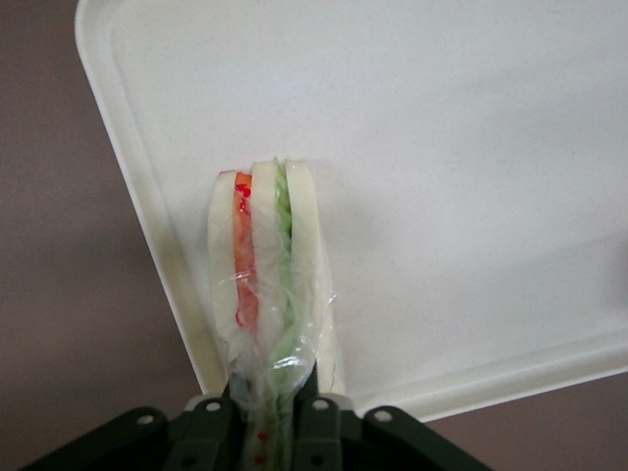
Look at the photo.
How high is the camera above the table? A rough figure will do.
0.21 meters
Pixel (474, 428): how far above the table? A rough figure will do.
0.00 meters
